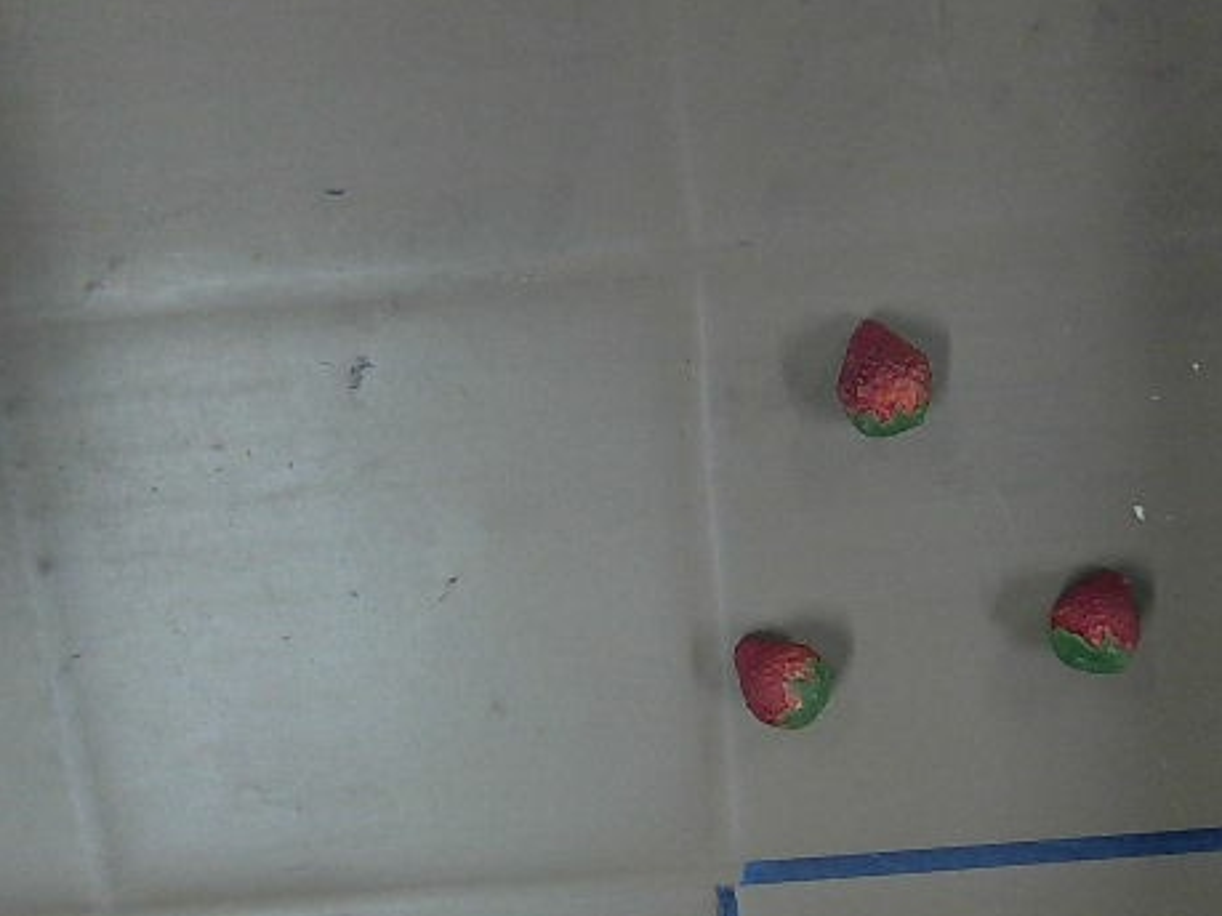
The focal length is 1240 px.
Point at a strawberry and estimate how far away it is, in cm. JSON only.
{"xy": [885, 371], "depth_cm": 40.8}
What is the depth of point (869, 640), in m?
0.461
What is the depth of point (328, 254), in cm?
42.3
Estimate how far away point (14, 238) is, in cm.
42.1
